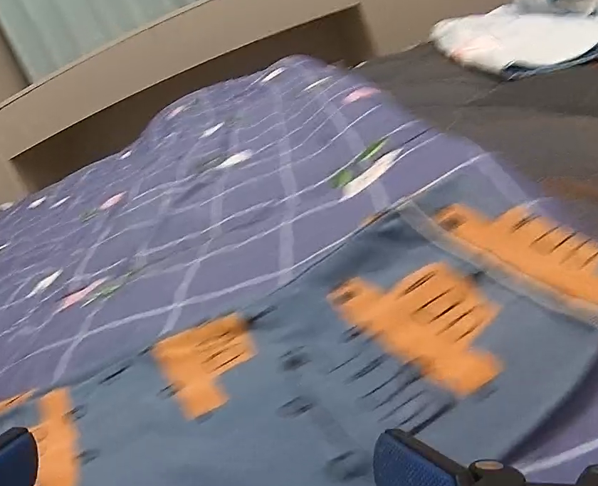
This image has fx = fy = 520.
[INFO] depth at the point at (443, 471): 94 millimeters
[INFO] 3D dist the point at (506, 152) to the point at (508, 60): 348 millimeters
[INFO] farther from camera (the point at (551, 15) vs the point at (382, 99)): The point at (551, 15)
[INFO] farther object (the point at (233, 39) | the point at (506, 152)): The point at (233, 39)
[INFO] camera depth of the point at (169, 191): 584 millimeters
